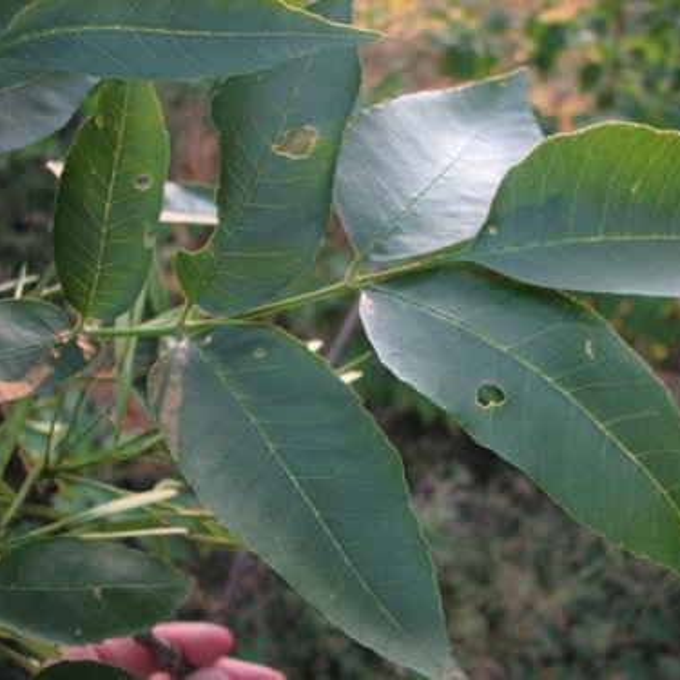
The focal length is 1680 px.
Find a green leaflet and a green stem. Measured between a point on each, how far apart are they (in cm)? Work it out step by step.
Green leaflet: pixel (561, 410), depth ~ 35.2 cm
Green stem: pixel (296, 301), depth ~ 37.8 cm
Offset in the image plane ~ 6.2 cm
Depth offset = 37.8 - 35.2 = 2.6 cm
Distance = sqrt(offset in the image plane**2 + depth offset**2) = sqrt(6.2**2 + 2.6**2) = 6.7 cm
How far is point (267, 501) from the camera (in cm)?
33.8
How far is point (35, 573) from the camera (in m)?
0.38
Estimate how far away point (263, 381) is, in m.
0.35
